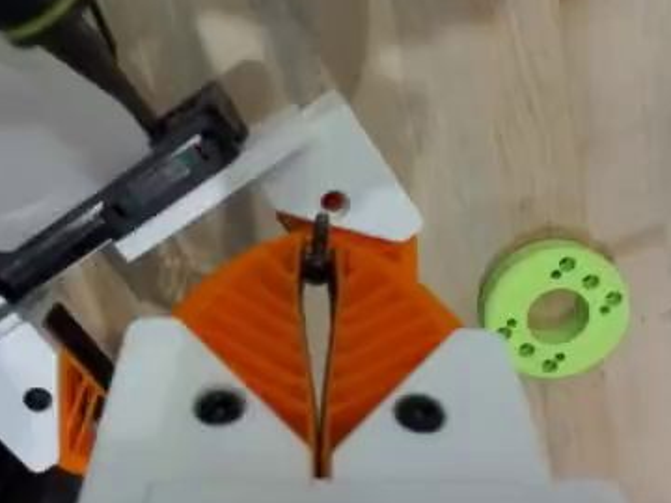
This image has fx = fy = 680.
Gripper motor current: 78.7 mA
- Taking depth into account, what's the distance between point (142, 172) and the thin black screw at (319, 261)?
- 6.3 cm
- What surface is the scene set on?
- It is a light wooden surface.
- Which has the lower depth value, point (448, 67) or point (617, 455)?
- Going with point (448, 67).
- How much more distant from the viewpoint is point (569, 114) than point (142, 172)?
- That's about 21.6 cm.
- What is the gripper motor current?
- 78.7 mA
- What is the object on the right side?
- It is a light green ring with a large center hole and several small holes.
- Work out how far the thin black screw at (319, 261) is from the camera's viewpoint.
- 18.3 cm or so.
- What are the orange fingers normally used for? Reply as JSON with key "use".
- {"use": "gripping and holding objects"}
